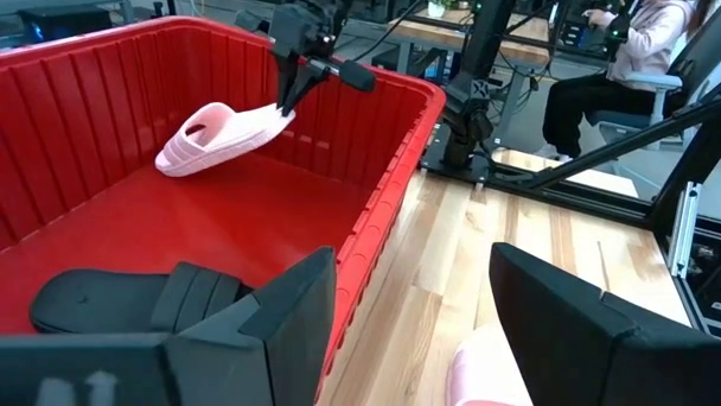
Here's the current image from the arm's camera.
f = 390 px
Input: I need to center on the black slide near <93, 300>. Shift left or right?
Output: Left
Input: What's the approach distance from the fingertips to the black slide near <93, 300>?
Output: About 0.222 m
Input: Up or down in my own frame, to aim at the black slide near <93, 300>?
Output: Down
